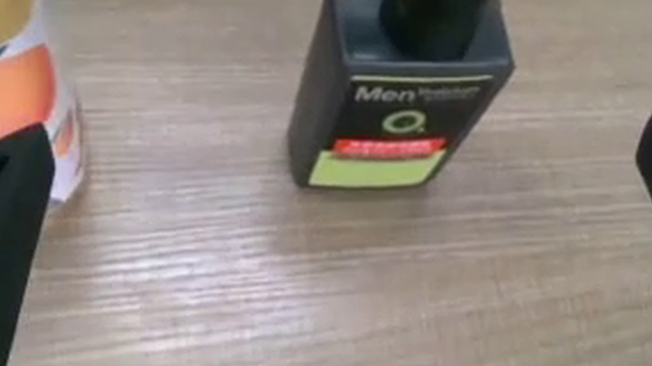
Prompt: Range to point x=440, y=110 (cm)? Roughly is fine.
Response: I'd estimate 27 cm.

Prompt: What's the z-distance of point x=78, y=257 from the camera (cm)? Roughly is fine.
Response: Estimated at 30 cm.

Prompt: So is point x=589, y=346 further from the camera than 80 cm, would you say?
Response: no

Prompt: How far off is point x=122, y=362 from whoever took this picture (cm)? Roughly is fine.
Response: Maybe 29 cm.

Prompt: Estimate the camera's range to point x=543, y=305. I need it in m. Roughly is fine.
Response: Maybe 0.34 m.

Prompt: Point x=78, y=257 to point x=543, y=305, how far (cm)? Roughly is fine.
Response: It comes to 20 cm.

